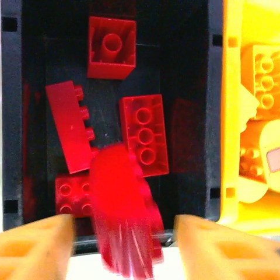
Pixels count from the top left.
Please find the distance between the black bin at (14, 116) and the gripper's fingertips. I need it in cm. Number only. 7.1
